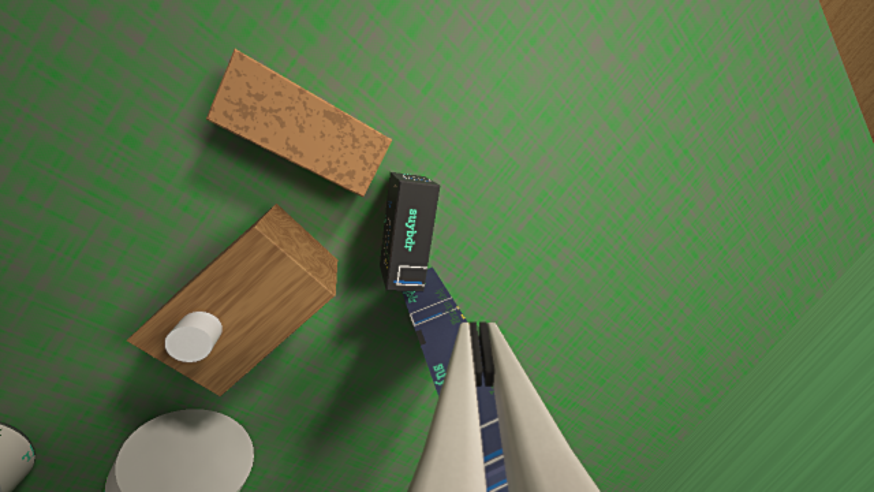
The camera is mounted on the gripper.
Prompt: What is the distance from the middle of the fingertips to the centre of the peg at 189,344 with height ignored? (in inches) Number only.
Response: 4.4

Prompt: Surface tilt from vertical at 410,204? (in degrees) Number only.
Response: 90

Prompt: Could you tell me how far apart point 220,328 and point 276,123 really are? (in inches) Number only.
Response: 3.9

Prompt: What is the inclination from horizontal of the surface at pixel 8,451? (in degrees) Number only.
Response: 90

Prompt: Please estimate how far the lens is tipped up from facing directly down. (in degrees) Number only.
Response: 23

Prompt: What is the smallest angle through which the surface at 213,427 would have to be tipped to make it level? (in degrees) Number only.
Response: 90

